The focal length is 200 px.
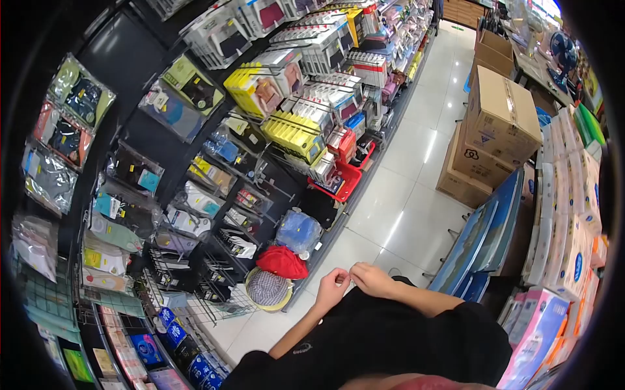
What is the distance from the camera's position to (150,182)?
0.517 metres

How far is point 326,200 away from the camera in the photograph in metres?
1.473

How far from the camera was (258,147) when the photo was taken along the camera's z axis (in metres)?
0.914

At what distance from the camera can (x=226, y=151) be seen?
2.328 feet

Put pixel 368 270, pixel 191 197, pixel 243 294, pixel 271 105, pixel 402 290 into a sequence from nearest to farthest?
1. pixel 402 290
2. pixel 368 270
3. pixel 191 197
4. pixel 271 105
5. pixel 243 294

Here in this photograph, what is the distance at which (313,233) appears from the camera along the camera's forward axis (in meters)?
1.311

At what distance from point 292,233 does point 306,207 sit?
0.235 meters

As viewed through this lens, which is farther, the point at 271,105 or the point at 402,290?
the point at 271,105

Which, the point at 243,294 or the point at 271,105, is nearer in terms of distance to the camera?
the point at 271,105

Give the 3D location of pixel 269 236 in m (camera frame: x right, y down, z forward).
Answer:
(-0.291, 0.331, 1.417)

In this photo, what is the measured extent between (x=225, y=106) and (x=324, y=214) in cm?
97.0

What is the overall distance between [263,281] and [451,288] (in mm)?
1100

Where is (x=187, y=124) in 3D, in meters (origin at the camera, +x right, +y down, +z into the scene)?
(-0.421, -0.230, 0.570)

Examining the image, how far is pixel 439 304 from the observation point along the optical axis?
336 mm

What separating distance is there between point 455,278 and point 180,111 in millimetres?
1318

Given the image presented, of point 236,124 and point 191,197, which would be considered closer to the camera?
point 191,197

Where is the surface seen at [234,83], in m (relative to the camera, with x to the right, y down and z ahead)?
(-0.279, -0.398, 0.625)

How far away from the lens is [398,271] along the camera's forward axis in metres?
1.235

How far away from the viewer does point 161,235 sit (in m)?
0.664

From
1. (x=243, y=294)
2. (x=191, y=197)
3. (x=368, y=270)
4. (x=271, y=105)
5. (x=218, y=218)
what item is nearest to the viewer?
(x=368, y=270)

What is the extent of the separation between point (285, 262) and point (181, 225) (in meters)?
0.759

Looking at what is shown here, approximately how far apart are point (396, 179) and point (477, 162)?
156.2 cm

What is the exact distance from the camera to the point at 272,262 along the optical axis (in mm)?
1301
